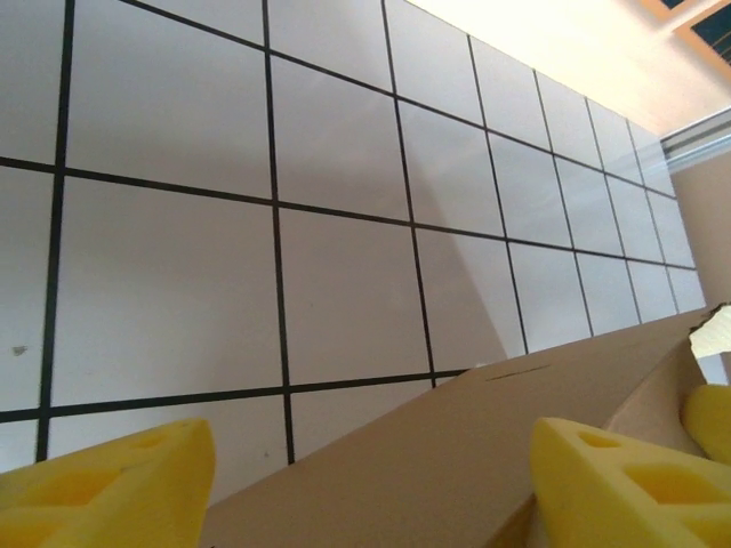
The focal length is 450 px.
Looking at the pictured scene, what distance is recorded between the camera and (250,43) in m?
0.267

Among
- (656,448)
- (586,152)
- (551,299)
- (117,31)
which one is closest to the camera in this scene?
(656,448)

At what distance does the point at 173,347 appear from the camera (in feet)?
0.657

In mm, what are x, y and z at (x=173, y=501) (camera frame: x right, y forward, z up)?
(-32, 76, -38)

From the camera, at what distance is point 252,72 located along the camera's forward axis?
0.860ft

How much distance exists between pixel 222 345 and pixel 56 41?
0.519ft

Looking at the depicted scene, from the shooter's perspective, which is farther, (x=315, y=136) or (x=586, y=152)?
(x=586, y=152)

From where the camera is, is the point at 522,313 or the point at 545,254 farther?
the point at 545,254

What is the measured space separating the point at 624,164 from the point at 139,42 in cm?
52.8

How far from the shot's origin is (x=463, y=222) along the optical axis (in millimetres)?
338

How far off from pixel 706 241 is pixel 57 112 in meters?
0.733

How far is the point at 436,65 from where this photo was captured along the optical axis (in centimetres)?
36.8

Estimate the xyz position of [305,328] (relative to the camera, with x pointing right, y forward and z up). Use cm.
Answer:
(-3.1, 24.1, -2.7)

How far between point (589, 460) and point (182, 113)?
23.4cm

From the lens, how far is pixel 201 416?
0.200 m

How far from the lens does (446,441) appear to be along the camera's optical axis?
0.146m

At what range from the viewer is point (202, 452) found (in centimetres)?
8.9
